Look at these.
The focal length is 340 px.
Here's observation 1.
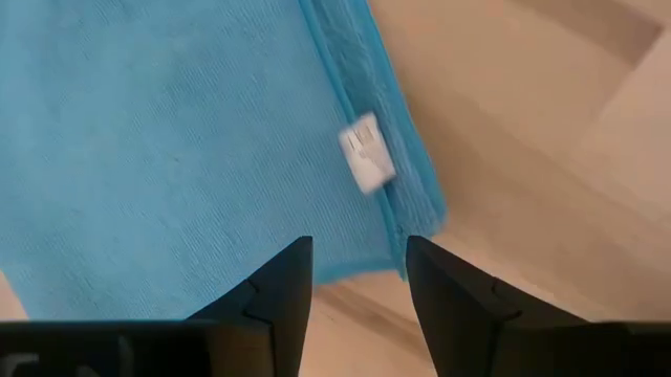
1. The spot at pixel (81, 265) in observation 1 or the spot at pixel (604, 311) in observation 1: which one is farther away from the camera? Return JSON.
{"estimate": "spot at pixel (81, 265) in observation 1"}
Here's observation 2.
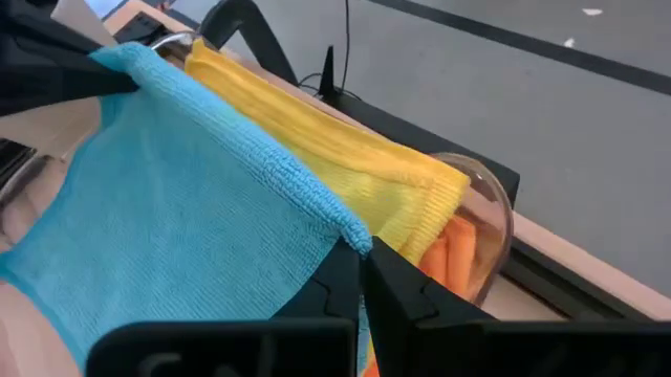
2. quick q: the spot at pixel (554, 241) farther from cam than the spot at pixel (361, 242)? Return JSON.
{"estimate": true}
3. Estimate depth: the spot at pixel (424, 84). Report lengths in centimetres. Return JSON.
{"estimate_cm": 149.4}
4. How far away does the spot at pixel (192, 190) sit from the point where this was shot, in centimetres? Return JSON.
{"estimate_cm": 17.1}
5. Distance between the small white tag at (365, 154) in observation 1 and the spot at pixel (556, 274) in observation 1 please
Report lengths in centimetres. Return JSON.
{"estimate_cm": 9.1}
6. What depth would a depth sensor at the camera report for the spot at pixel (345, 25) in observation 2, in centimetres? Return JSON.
{"estimate_cm": 181.4}
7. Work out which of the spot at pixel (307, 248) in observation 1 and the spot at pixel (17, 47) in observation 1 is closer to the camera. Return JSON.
{"estimate": "spot at pixel (307, 248) in observation 1"}
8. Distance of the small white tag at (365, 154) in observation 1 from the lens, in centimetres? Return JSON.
{"estimate_cm": 13.5}
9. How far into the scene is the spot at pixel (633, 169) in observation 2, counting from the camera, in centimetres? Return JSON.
{"estimate_cm": 108.3}
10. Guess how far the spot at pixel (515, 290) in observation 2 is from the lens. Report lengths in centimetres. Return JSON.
{"estimate_cm": 20.5}
